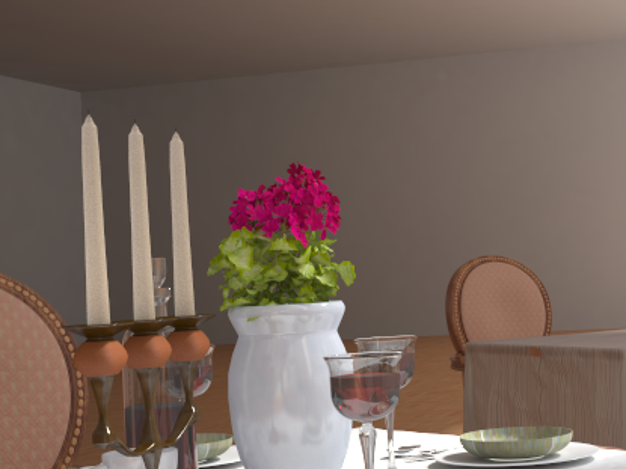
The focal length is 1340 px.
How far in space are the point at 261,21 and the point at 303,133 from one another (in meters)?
3.98

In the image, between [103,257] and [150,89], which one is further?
[150,89]

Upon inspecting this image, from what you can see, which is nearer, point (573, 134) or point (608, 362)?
point (608, 362)

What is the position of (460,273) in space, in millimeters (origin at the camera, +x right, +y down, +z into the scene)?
(483, 128, 4358)

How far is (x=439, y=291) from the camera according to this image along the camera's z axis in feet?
62.9

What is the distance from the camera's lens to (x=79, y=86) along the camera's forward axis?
20.8 meters

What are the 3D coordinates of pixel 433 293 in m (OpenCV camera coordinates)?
(1.74, 0.85, 19.22)

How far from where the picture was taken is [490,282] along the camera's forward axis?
4372 mm

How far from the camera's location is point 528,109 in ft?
61.4

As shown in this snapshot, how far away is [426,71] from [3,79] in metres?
5.96

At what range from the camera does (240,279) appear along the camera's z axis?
116 cm

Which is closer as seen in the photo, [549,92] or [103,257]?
[103,257]

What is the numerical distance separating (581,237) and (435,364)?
19.8ft

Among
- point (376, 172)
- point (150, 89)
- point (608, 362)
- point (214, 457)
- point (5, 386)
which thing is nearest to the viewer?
point (214, 457)

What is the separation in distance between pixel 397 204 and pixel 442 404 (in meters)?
10.6

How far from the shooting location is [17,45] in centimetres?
1729

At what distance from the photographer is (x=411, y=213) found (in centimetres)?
1937

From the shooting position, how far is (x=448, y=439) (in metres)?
1.58

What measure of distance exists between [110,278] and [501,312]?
678 inches

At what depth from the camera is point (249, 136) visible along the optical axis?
2035cm

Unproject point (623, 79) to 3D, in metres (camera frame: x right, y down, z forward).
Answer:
(4.30, -2.16, 18.22)

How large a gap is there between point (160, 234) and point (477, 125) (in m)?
5.24

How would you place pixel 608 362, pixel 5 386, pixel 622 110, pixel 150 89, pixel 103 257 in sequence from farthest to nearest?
pixel 150 89
pixel 622 110
pixel 608 362
pixel 5 386
pixel 103 257
